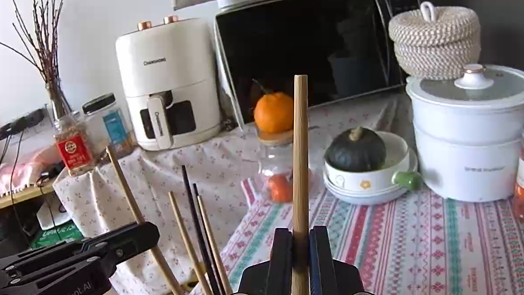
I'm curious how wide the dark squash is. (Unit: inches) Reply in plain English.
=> I'd put it at 4.0 inches.
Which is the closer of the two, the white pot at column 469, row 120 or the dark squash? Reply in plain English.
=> The white pot sits closer.
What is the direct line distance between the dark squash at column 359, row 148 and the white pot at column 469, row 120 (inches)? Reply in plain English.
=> roughly 7.7 inches
